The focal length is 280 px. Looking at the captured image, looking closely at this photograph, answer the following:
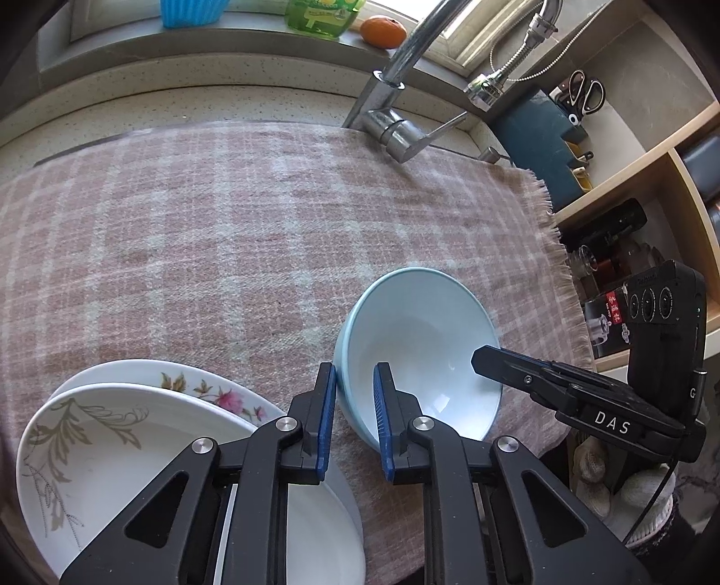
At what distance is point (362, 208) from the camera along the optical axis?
8.94 inches

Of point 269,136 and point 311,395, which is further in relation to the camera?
point 269,136

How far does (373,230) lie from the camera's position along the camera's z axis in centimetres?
22.3

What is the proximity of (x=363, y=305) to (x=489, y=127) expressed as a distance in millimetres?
605

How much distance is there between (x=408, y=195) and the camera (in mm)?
261

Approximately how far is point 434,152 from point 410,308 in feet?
0.878

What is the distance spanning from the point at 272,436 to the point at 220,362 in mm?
87

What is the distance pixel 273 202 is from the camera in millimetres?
192

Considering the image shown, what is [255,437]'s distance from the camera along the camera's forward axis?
0.233 ft

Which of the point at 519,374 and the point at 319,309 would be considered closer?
the point at 519,374

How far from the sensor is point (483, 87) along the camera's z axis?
272 millimetres

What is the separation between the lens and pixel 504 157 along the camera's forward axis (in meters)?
0.396

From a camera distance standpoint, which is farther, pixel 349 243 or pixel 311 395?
pixel 349 243

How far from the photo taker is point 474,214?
1.015ft

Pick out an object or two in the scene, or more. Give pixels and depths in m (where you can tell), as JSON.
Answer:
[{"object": "orange", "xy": [382, 30]}, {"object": "pink checked cloth", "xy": [202, 225], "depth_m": 0.162}, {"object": "pale blue bowl", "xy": [418, 342], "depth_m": 0.172}, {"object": "chrome faucet", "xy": [396, 126], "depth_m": 0.236}]

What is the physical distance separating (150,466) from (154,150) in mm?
229

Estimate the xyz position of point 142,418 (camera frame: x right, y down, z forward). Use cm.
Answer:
(-9.1, 5.2, 8.5)

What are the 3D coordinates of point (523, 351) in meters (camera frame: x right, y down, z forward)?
(0.195, 0.061, 0.273)
